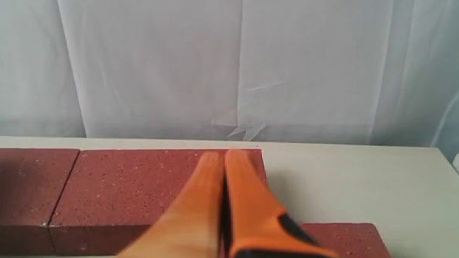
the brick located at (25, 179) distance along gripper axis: 276mm
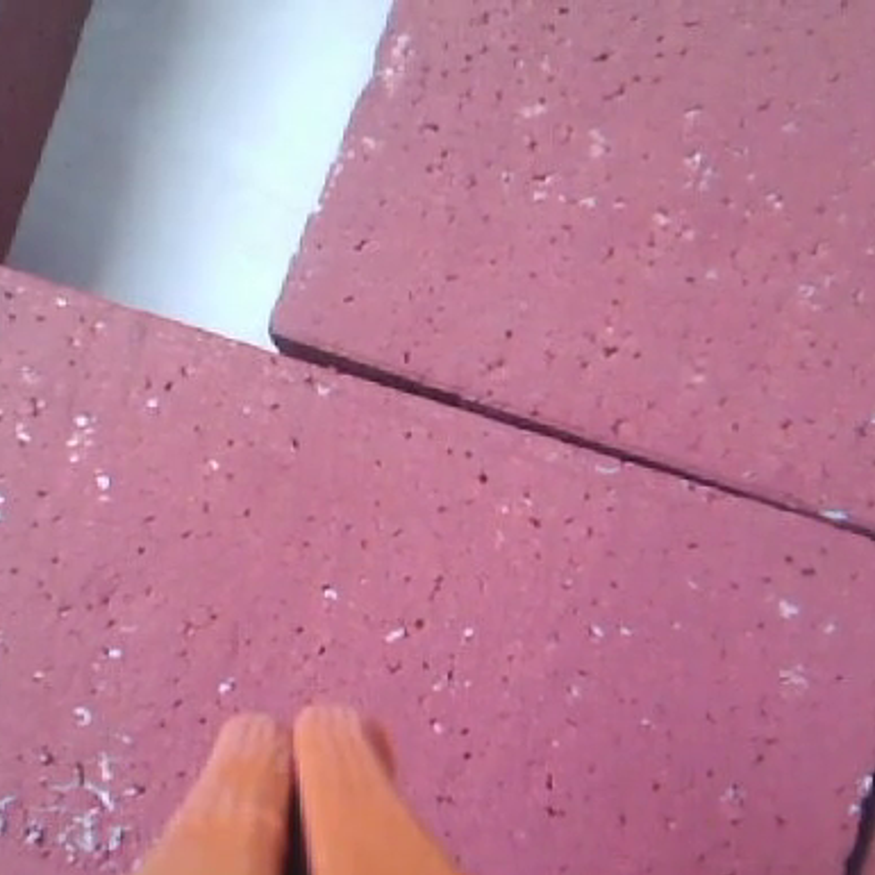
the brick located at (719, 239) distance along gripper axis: 104mm
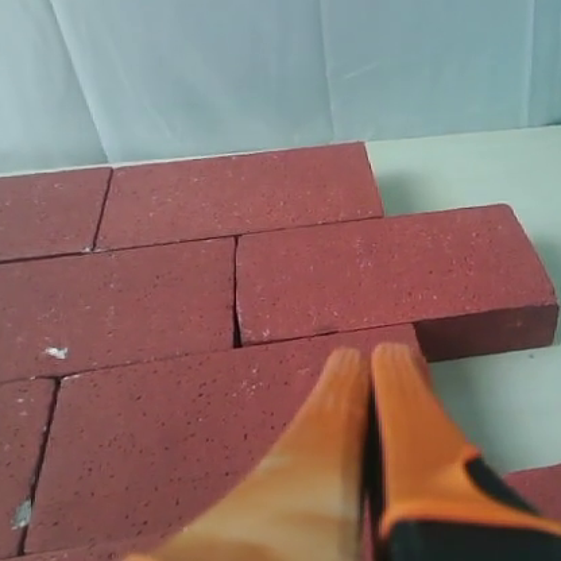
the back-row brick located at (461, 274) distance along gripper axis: 357mm
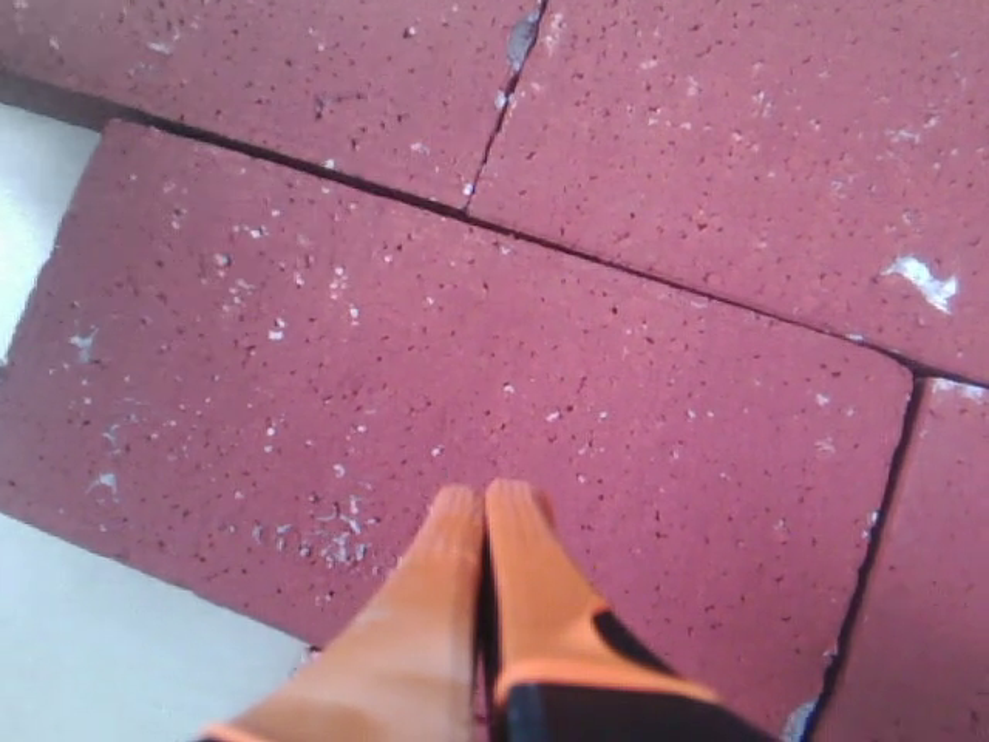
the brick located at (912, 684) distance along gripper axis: 37mm
